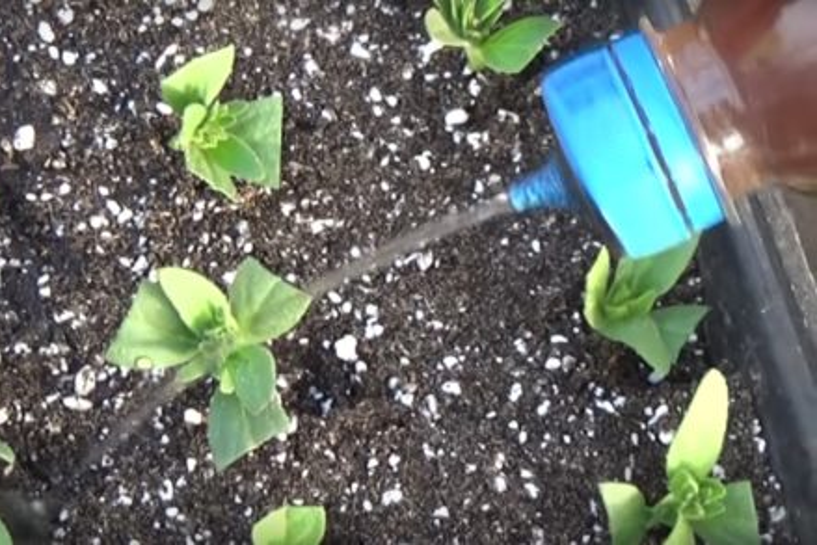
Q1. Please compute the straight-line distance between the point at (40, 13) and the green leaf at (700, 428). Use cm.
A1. 17.0 cm

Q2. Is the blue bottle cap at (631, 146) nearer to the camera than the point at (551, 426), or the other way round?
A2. the blue bottle cap at (631, 146)

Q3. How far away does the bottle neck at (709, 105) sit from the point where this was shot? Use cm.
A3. 55.8 cm

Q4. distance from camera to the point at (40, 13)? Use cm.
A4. 65.0 cm

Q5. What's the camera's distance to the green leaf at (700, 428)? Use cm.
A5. 61.0 cm

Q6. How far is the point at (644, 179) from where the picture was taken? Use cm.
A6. 54.8 cm

